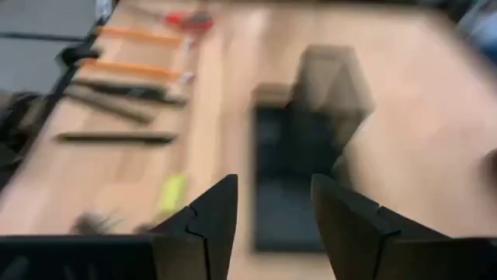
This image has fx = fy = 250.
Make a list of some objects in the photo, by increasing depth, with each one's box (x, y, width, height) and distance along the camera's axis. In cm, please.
1. yellow-green marker: [159, 175, 27, 39], 27.5 cm
2. dark metal tool: [56, 132, 119, 13], 30.9 cm
3. dark metal tool: [64, 92, 89, 33], 34.1 cm
4. dark metal tool: [71, 79, 115, 27], 36.1 cm
5. orange-handled tool: [81, 58, 113, 24], 38.7 cm
6. orange-handled tool: [96, 26, 90, 21], 43.9 cm
7. red tool: [130, 5, 84, 28], 46.7 cm

